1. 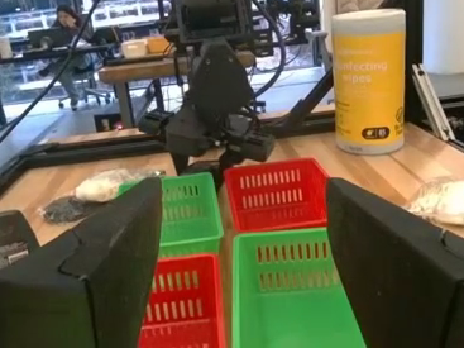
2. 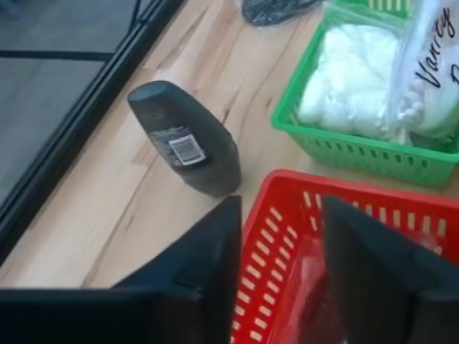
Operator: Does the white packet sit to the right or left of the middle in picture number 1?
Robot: right
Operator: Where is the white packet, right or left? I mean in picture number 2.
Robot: right
